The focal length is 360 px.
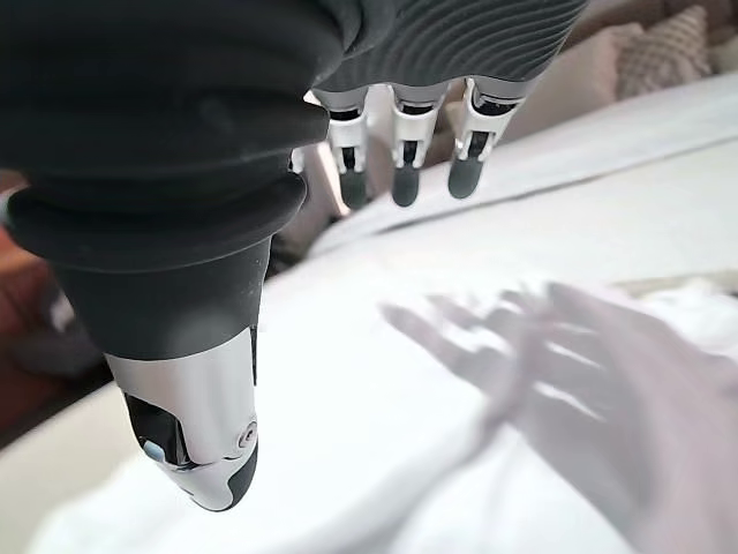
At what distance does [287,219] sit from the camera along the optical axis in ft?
0.219

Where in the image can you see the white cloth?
(381, 461)

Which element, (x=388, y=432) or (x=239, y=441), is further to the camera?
(x=388, y=432)

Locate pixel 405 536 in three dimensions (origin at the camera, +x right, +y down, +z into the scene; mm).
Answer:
(25, 115, 174)

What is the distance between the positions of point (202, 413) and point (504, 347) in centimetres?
24.0

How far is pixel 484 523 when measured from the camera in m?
0.165

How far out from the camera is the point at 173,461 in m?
0.077

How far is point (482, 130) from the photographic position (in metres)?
0.148

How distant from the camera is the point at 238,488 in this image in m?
0.091

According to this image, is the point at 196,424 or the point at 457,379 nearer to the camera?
the point at 196,424

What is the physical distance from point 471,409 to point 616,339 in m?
0.105

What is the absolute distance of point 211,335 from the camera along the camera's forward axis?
6.5 cm

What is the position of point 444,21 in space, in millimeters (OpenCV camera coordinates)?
(20, -62, 82)

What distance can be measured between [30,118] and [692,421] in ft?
0.808

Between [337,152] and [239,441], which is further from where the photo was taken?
[337,152]

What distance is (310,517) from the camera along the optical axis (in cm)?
19.8

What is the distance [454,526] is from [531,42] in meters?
0.187

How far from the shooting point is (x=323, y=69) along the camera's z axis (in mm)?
64
